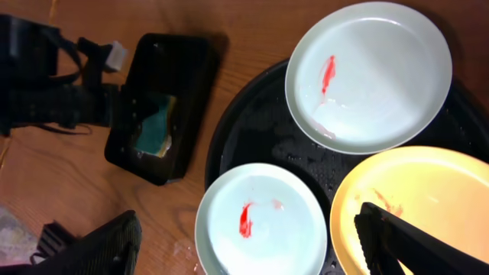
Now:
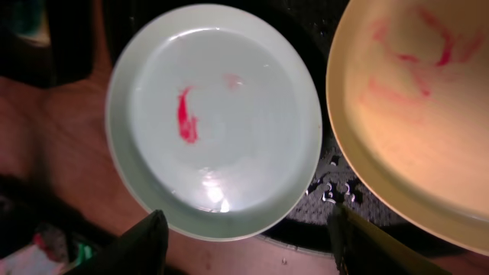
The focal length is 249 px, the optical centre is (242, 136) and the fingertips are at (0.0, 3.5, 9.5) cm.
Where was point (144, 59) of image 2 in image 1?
[227, 182]
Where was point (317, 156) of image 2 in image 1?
[323, 258]
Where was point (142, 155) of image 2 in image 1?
[211, 243]
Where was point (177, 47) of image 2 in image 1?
[248, 181]
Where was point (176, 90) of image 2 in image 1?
[242, 203]
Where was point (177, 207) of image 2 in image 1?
out of view
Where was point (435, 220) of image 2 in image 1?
out of view
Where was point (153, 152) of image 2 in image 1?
[219, 240]
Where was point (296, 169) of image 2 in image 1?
[310, 264]
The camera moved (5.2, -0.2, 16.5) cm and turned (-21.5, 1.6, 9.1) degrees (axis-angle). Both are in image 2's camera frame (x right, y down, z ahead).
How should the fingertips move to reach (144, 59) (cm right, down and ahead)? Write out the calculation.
Match in image 1: (227, 182)
Lens distortion: small
Corrected for the turn = (227, 182) rotated by (21.5, -1.6, -9.1) degrees = (220, 90)
Shift in x = 220 − 144 = 76 px
Pixels from centre = 220 − 242 = -22 px
Depth = (focal length × move right − pixels from centre × move ahead) ÷ shift = (249 × 5.2 − (-22) × 16.5) ÷ 76 = (1294.8 − (-363)) ÷ 76 = 1657.8 ÷ 76 = 21.8 cm
Right of the camera = (x − centre x) × depth ÷ focal length = (144 − 242) × 21.8 ÷ 249 = -8.6 cm
Down from the camera = (y − centre y) × depth ÷ focal length = (59 − 136) × 21.8 ÷ 249 = -6.7 cm
From the fingertips = (right, down, depth) − fingertips = (-8.6, -6.7, 21.8) − (0.0, 3.5, 9.5) = (-8.6, -10.2, 12.3) cm
Would closing now pinch that exact spot? no
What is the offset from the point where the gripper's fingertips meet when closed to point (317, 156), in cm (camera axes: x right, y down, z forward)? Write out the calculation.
Match in image 1: (323, 258)
Lens distortion: small, but the parallax is too slight for a reliable depth
Depth ≈ 17.3 cm
Right of the camera = (x − centre x) × depth ÷ focal length = (317 − 242) × 17.3 ÷ 249 = 5.2 cm
Down from the camera = (y − centre y) × depth ÷ focal length = (156 − 136) × 17.3 ÷ 249 = 1.4 cm
From the fingertips = (right, down, depth) − fingertips = (5.2, 1.4, 17.3) − (0.0, 3.5, 9.5) = (5.2, -2.1, 7.8) cm
Would closing now pinch that exact spot? no
